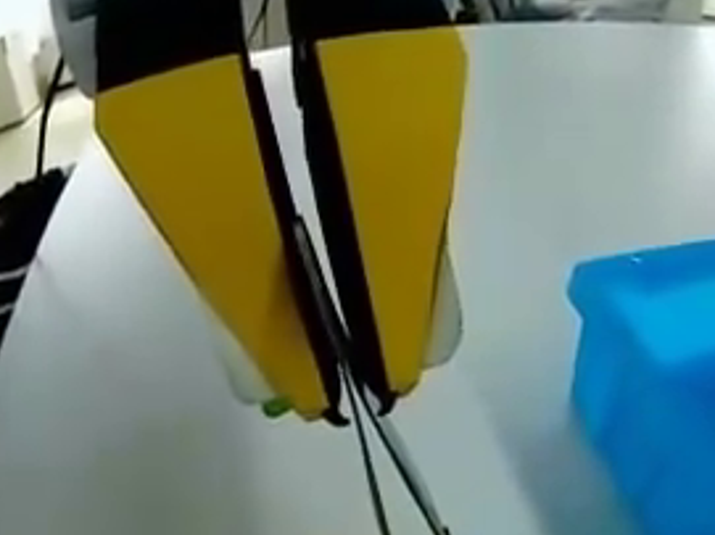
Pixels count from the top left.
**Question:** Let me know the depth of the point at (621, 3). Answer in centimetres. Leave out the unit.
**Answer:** 173.5

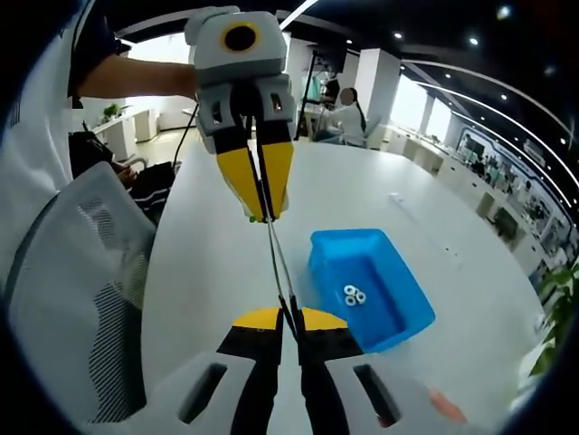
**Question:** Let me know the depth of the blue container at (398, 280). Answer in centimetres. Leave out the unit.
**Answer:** 22.9

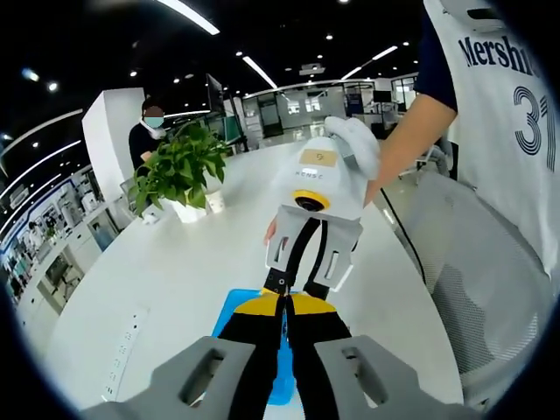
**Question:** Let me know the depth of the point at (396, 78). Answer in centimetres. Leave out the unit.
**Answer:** 390.2

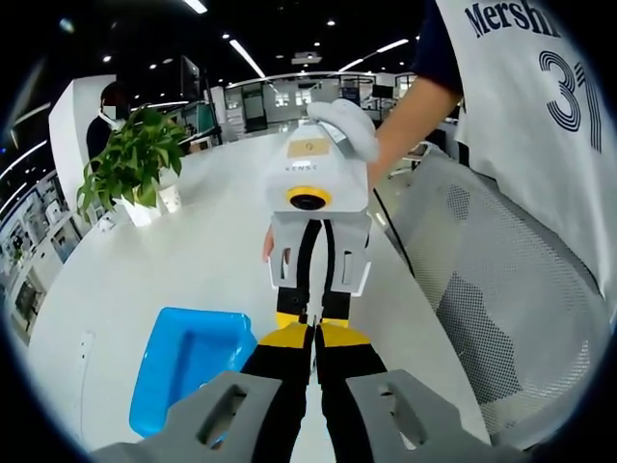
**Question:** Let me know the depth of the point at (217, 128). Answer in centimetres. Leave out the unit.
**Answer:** 145.6

